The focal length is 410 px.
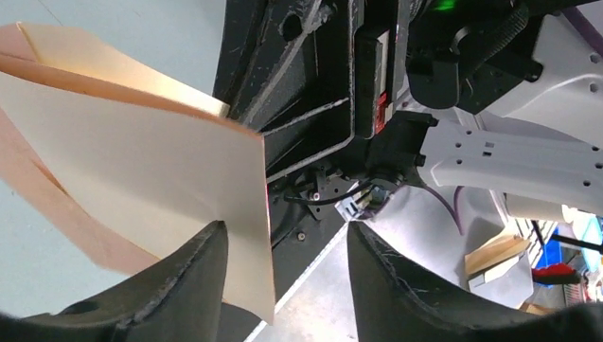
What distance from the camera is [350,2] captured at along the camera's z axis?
0.151 metres

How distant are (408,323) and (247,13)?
0.417 feet

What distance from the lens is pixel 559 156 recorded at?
1.263 feet

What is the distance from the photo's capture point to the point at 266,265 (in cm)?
16.2

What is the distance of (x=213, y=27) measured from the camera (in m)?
0.468

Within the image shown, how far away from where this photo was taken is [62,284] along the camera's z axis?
0.381 m

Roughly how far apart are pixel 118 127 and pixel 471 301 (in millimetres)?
105

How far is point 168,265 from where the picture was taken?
0.100m

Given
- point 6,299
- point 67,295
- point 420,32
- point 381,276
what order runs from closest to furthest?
1. point 381,276
2. point 420,32
3. point 6,299
4. point 67,295

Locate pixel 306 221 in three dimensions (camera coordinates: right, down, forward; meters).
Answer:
(0.006, 0.067, 0.540)

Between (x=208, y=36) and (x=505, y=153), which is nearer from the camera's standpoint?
(x=505, y=153)

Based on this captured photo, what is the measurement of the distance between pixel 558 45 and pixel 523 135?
175mm

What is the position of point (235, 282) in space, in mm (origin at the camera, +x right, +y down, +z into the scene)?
(-30, 51, 183)

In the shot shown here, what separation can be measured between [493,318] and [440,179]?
39.7 centimetres

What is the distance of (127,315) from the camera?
0.066m

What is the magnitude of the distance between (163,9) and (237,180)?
37.8 cm

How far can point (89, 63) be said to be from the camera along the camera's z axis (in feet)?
0.379

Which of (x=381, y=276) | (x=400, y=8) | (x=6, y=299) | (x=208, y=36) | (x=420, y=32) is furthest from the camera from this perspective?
(x=208, y=36)

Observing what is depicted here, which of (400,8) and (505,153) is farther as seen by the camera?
(505,153)

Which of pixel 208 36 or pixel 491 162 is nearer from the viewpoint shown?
pixel 491 162

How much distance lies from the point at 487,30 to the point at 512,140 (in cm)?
21.8

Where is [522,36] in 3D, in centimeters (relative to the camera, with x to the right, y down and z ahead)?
(13.7, -8.3, 25.7)

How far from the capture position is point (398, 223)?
65.2 cm
